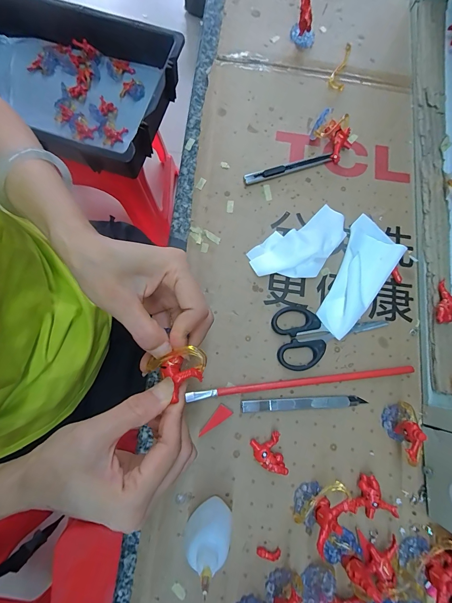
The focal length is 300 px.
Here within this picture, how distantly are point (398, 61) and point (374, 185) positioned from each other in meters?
0.195

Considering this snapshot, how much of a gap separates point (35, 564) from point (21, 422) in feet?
2.882

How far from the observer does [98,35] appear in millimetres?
678

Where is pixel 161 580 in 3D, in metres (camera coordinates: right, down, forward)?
(-0.060, 0.261, 0.279)

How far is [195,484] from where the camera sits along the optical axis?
0.970 ft

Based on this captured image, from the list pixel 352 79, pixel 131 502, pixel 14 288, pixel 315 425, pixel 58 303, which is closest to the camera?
pixel 131 502

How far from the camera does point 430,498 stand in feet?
0.988

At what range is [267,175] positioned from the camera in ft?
1.194

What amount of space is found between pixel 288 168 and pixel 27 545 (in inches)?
33.22

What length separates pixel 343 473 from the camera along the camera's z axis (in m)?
0.305

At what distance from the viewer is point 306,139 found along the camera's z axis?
1.259ft

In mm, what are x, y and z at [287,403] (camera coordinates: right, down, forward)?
(65, 107, 313)

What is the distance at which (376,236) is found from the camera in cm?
36.0

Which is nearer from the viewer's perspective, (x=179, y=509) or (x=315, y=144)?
(x=179, y=509)

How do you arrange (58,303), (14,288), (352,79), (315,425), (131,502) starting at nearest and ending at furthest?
(131,502) < (14,288) < (315,425) < (58,303) < (352,79)

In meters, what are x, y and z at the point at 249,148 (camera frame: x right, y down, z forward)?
(0.029, -0.193, 0.376)

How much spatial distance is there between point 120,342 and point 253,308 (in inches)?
9.03

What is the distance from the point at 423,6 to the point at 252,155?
346 mm

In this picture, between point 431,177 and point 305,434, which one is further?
point 431,177

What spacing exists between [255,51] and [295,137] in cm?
14.3

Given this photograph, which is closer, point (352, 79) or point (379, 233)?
point (379, 233)

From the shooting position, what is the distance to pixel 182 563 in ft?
0.923

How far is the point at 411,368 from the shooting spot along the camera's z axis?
0.328 m
